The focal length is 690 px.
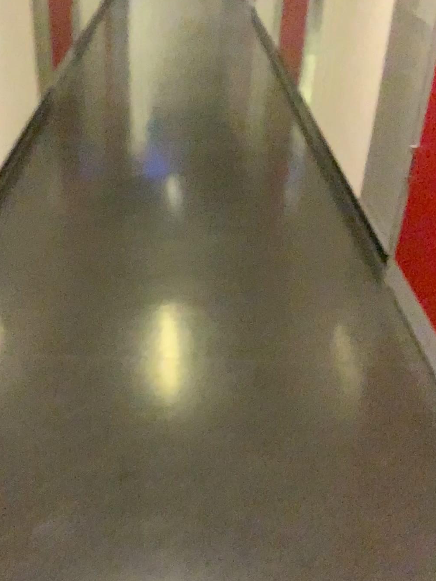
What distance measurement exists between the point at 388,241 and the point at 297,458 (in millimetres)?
1006

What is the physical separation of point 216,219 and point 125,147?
93 cm

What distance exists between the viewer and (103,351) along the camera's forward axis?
201 centimetres

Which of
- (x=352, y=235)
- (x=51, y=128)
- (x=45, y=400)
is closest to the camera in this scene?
(x=45, y=400)

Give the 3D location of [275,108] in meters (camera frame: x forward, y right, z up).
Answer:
(4.15, 0.34, 1.08)

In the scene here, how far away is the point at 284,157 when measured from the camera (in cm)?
351

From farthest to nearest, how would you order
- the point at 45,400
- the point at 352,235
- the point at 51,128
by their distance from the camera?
the point at 51,128 → the point at 352,235 → the point at 45,400

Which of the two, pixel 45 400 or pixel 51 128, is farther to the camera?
pixel 51 128

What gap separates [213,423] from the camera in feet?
5.80

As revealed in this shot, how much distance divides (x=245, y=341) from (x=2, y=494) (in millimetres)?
857

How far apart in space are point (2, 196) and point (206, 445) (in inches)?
67.7

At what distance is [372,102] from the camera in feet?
8.68

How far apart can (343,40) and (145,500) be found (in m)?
2.35

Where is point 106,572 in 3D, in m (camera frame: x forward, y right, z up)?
(1.36, -0.22, -0.56)

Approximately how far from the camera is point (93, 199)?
2960 mm

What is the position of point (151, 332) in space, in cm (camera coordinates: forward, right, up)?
(211, -20, -13)

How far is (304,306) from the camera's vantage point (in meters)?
2.29

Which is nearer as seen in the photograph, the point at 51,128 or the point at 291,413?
the point at 291,413

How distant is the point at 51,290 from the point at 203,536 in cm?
111

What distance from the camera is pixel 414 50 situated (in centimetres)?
223

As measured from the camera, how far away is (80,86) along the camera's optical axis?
4470mm

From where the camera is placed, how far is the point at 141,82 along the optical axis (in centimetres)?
461
